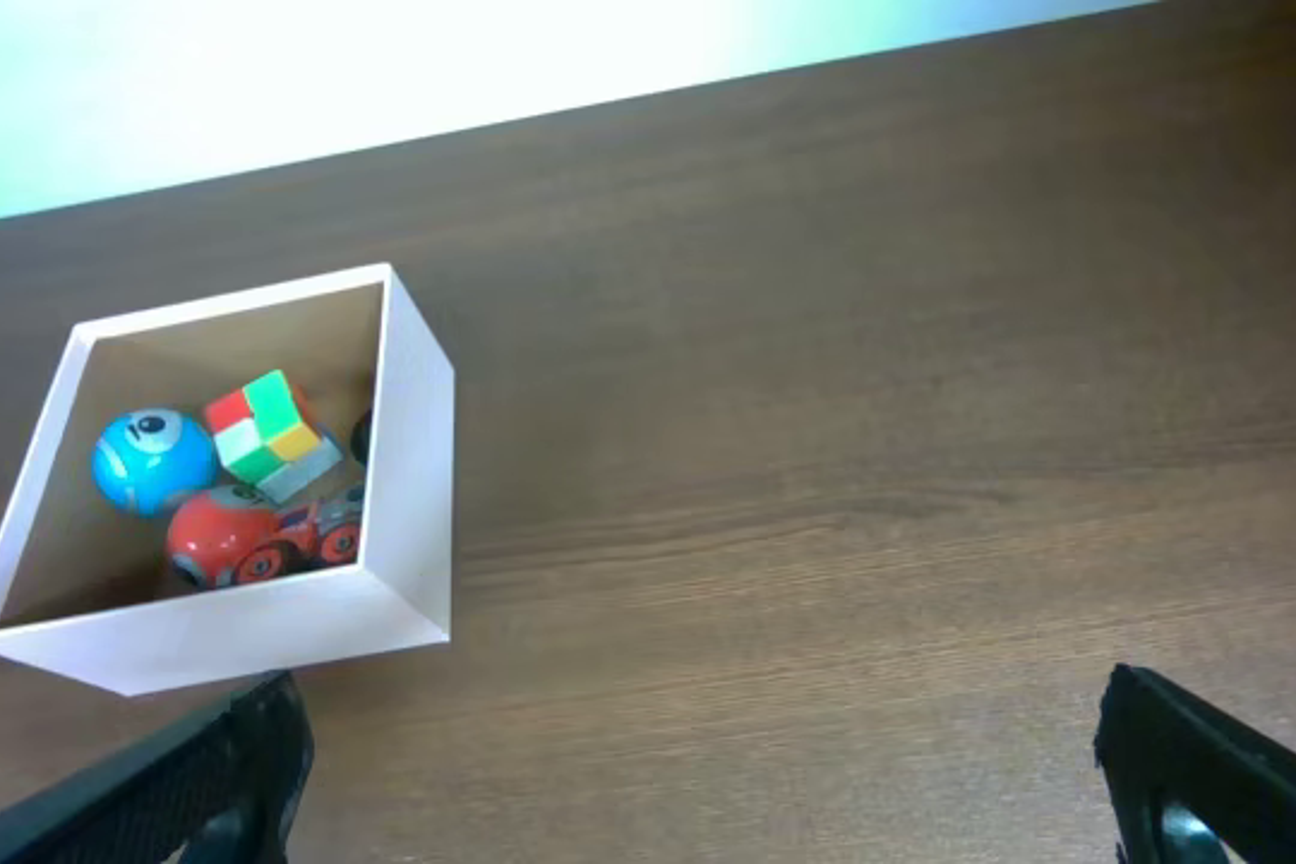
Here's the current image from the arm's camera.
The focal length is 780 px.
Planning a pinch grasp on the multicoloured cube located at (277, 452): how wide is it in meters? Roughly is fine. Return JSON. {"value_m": 0.05}
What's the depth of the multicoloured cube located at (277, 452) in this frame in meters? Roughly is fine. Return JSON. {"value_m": 0.45}
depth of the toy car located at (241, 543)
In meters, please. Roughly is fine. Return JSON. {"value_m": 0.41}
